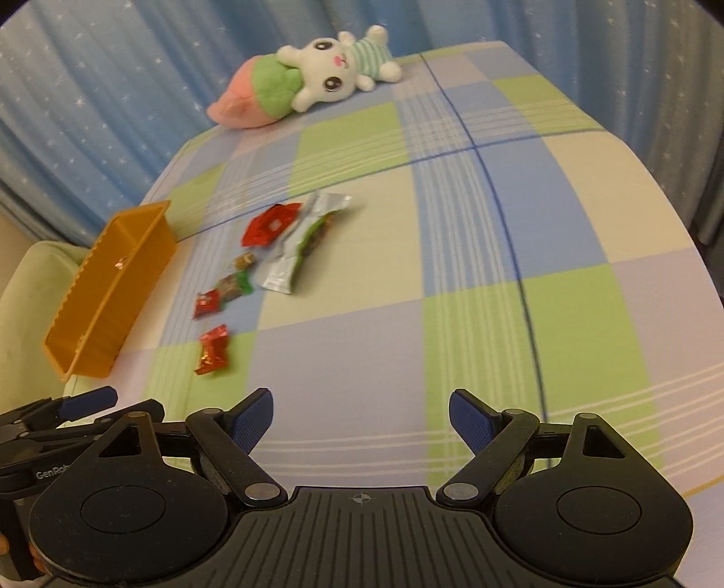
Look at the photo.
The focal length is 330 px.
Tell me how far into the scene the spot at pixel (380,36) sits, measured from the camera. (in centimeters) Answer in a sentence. As far as I can tell, the spot at pixel (380,36) is 42.1 cm from the camera.
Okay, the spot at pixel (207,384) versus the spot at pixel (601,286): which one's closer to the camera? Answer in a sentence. Out of the spot at pixel (207,384) and the spot at pixel (601,286), closest to the camera is the spot at pixel (601,286).
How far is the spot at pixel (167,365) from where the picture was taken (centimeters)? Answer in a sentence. The camera sees the spot at pixel (167,365) at a depth of 31.7 cm.
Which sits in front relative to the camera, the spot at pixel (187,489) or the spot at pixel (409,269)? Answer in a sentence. Of the spot at pixel (187,489) and the spot at pixel (409,269), the lower depth value goes to the spot at pixel (187,489).
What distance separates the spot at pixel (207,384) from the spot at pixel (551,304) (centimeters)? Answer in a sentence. Going straight from the spot at pixel (207,384) to the spot at pixel (551,304) covers 29.1 cm.
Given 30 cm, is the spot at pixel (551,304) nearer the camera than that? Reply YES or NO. YES
